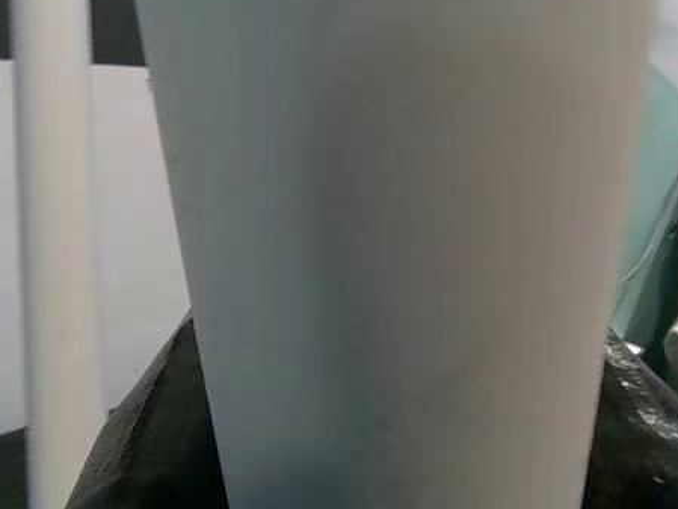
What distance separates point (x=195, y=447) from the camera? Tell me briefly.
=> I'd say 6.2 centimetres.
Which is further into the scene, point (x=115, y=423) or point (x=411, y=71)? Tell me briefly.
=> It's point (x=115, y=423).
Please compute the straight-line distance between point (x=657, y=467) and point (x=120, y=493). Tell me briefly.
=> It's about 5.1 centimetres.
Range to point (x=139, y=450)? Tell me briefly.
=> 6.2 centimetres.
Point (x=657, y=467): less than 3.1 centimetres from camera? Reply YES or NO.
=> NO
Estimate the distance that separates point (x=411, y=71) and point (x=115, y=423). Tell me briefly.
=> Just about 4.9 centimetres.
